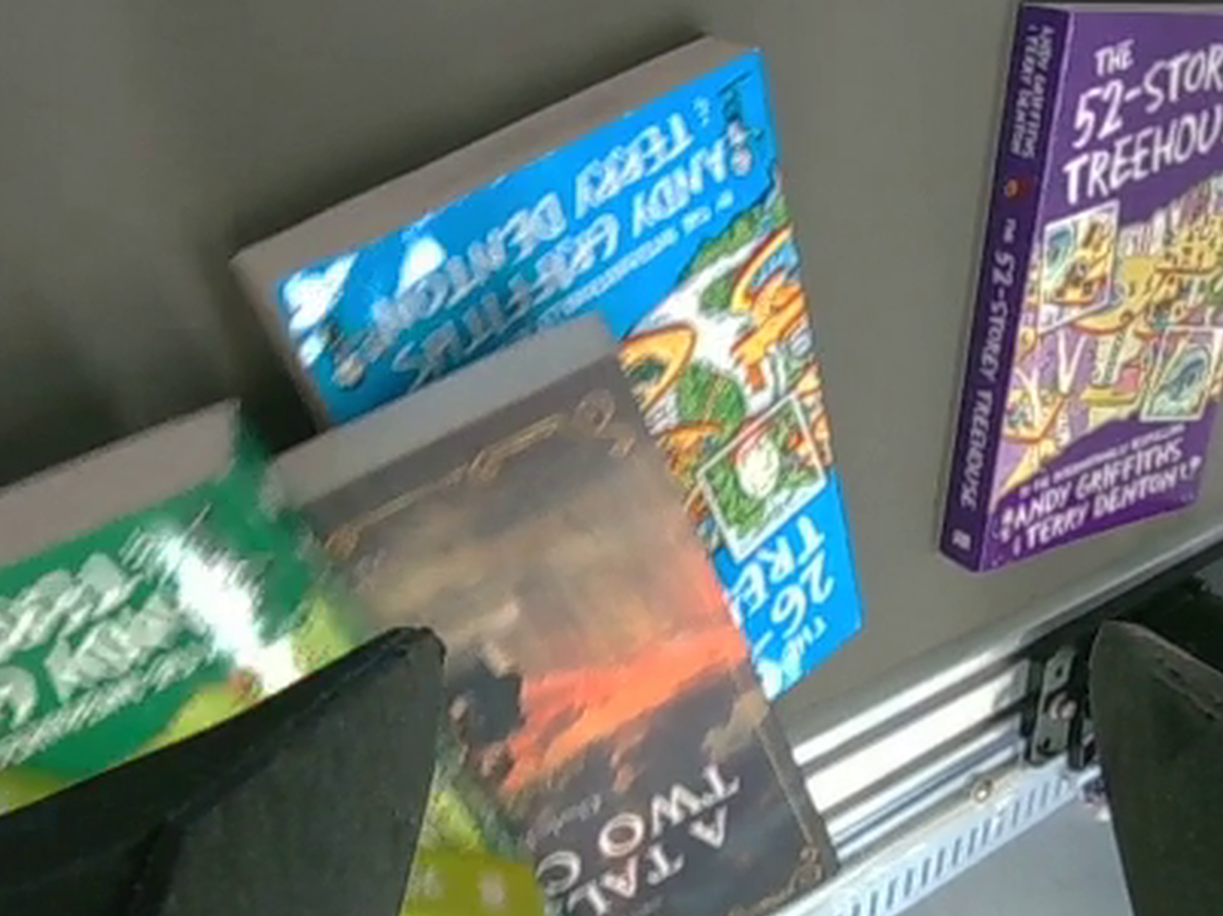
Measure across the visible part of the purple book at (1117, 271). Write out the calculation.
Physical size: about 19.5 cm
Endpoints: (1075, 538), (1160, 9)
Apparent size = sqrt((1160 - 1075)^2 + (538 - 9)^2) = 536 px
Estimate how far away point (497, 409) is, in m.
0.239
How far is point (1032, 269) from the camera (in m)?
0.389
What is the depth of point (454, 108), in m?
0.262
